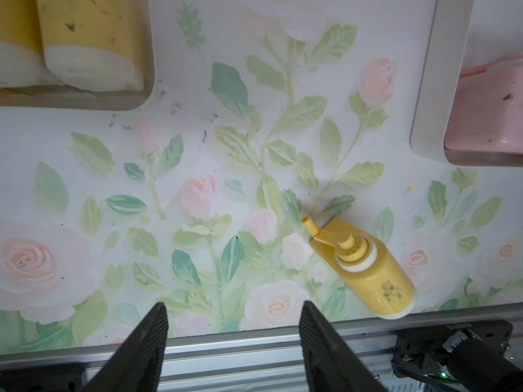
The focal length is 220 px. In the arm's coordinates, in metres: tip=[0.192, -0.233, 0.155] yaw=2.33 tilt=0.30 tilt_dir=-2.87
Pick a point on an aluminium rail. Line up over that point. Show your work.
Aluminium rail: at (234, 344)
Where the gripper would land: (216, 211)
Offset right in the picture ≈ 0.020 m
Offset up in the picture ≈ -0.164 m
Picture right, in the arm's axes = (cos(yaw), sin(yaw)) = (cos(2.33), sin(2.33)) = (-0.688, 0.725)
Picture up, in the arm's axes = (-sin(yaw), cos(yaw)) = (-0.725, -0.688)
Move = offset right · picture right + offset up · picture up = 0.020 · (-0.688, 0.725) + (-0.164) · (-0.725, -0.688) = (0.105, 0.127) m
Target = tip + move = (0.192, -0.233) + (0.105, 0.127) = (0.297, -0.106) m
Distance to move = √(0.105² + 0.127²) = 0.165 m
Lined up to begin with (within 0.02 m)? 0.165 ≥ 0.02, so no
